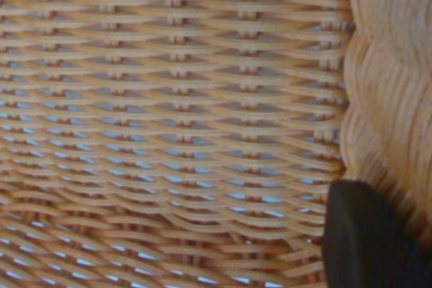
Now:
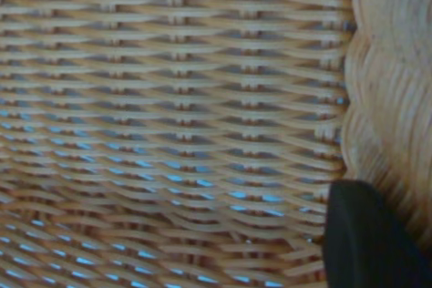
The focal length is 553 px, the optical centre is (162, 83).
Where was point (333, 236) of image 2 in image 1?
on the gripper
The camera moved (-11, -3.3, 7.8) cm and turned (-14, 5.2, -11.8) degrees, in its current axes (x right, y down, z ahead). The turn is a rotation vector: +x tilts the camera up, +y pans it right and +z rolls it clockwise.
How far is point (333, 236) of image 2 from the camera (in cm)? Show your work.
Same point in image 1: it moves with the camera, so can't triangulate
Depth by eye ≈ 11.8 cm
